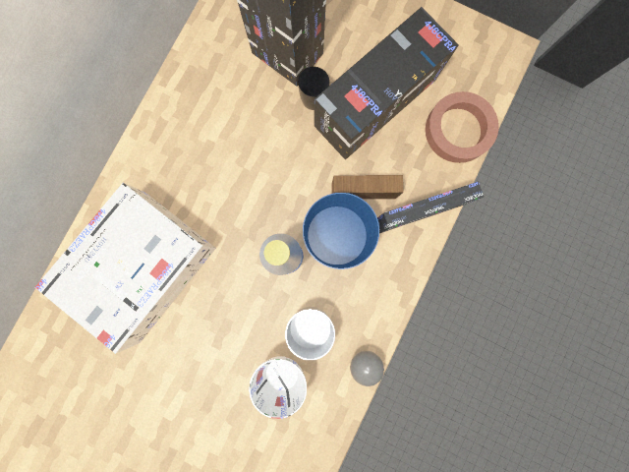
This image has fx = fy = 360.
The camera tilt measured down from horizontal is 85 degrees.
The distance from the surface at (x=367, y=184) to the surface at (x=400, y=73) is 16.3 cm.
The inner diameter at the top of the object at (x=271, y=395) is 7.7 cm.
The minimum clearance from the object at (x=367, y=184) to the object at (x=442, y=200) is 2.2 cm.
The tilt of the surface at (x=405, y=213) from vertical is 90 degrees.
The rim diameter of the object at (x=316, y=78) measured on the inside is 4.7 cm.
